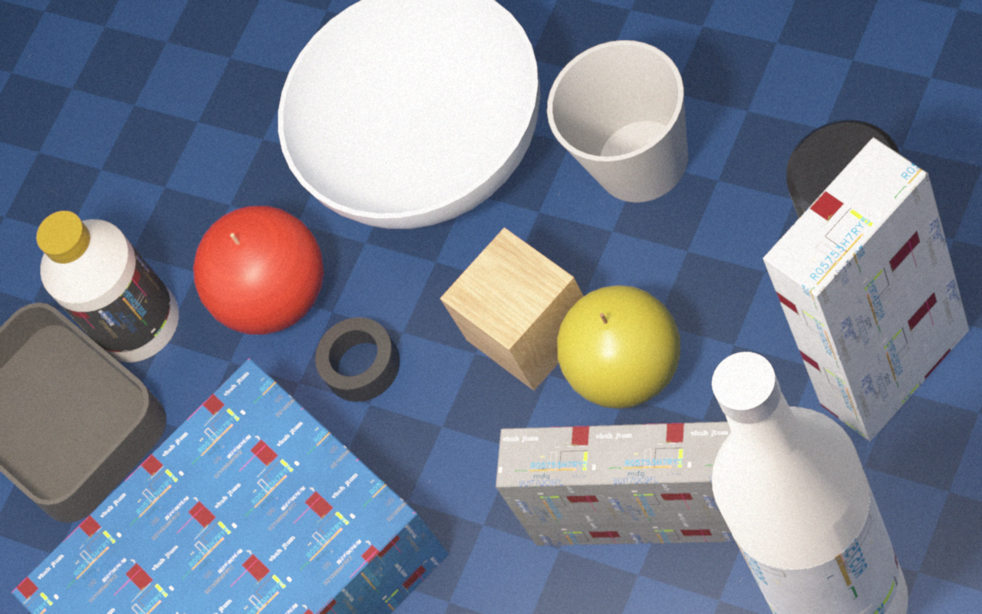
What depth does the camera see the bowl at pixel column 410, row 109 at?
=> 5.8 feet
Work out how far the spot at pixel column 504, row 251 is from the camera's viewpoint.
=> 5.3 feet
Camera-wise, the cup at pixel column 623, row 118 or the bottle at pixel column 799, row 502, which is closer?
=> the bottle
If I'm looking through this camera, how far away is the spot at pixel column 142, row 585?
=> 5.2 feet
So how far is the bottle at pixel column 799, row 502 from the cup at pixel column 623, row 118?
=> 1.4 feet
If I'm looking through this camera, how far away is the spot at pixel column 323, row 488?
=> 5.2 feet
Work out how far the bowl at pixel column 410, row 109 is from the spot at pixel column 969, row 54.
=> 1.2 feet
